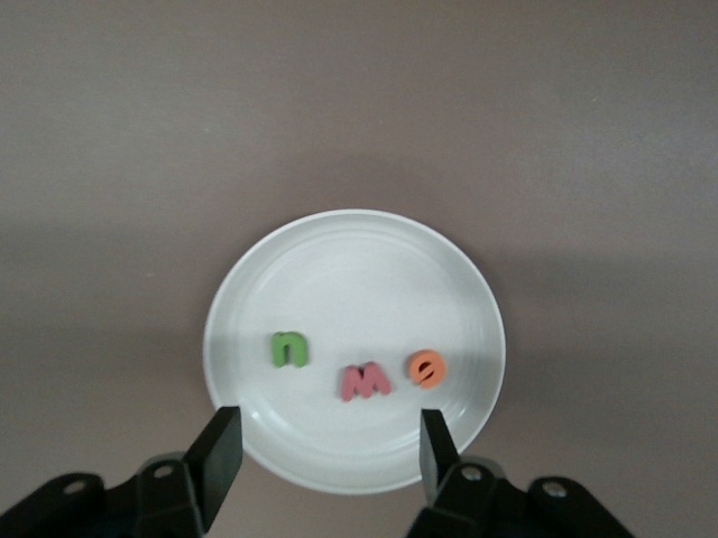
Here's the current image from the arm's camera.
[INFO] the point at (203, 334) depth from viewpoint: 31.0 centimetres
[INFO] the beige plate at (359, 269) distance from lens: 29.5 centimetres
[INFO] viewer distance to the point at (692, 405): 31.6 centimetres
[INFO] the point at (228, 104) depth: 28.1 centimetres
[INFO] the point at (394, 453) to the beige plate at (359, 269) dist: 13.8 centimetres
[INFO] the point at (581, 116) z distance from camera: 28.1 centimetres
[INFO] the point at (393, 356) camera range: 30.6 centimetres
